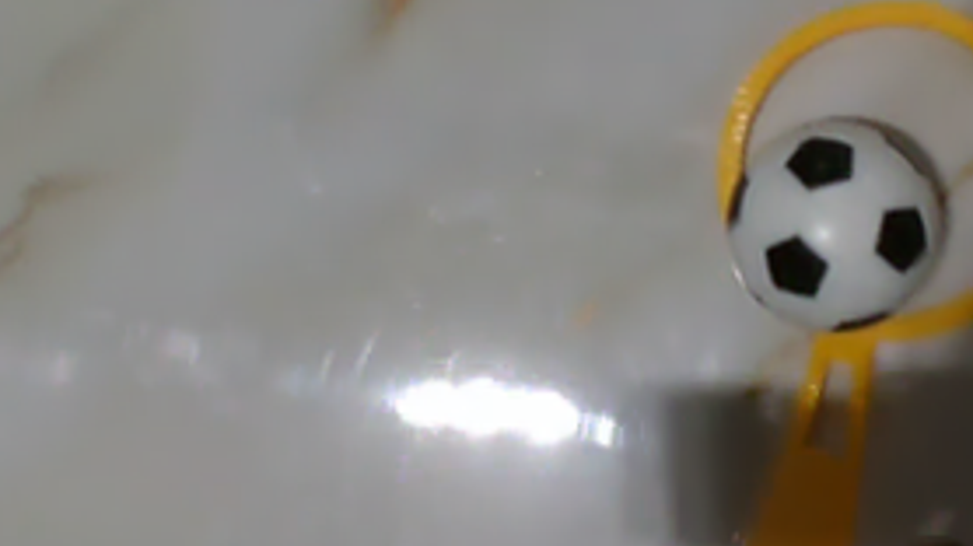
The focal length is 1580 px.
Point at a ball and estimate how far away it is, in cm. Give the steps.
Location: (838, 197)
Edges: (729, 225), (943, 225)
Apparent size = 943 - 729 = 214 px
True size ≈ 3.4 cm
Distance from the camera = focal length · true size / apparent size = 1580 · 3.4 / 214 = 25.1 cm
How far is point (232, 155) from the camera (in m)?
0.30
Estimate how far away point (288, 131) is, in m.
0.30
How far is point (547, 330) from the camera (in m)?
0.29
